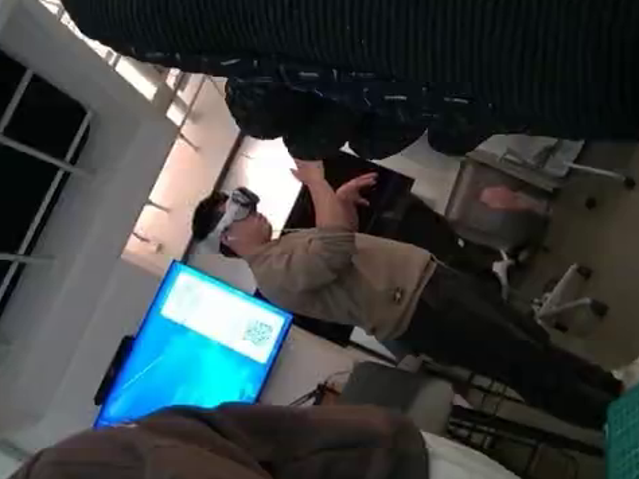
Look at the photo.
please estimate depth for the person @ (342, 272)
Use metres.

1.352 m.

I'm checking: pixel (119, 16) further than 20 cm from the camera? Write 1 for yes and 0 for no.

0

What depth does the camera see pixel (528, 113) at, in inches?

2.8 in.

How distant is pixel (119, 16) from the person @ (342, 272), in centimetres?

127.3 cm.

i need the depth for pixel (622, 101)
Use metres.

0.063 m.

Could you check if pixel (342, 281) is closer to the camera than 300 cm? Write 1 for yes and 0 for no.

1

